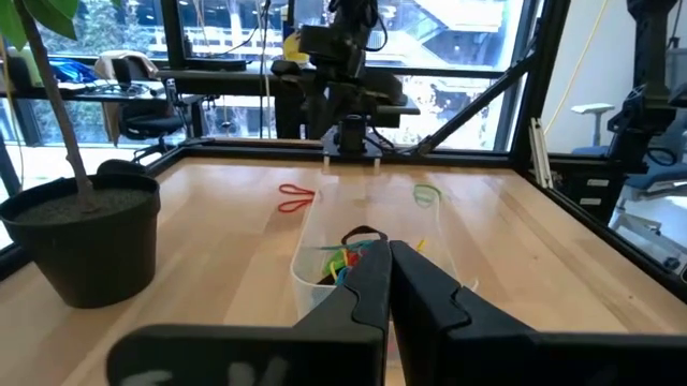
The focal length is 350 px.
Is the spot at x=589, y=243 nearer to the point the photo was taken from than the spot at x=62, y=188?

nope

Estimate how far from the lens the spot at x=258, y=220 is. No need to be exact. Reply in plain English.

The camera sees the spot at x=258, y=220 at a depth of 497 mm.

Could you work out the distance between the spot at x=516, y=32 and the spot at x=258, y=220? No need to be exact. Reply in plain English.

Straight-line distance, the spot at x=516, y=32 to the spot at x=258, y=220: 2891 mm.

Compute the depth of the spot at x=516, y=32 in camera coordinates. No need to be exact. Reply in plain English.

The depth at the spot at x=516, y=32 is 2646 mm.

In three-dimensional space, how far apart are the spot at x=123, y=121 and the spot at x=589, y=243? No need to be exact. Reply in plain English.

The spot at x=589, y=243 lies at a distance from the spot at x=123, y=121 of about 2765 mm.

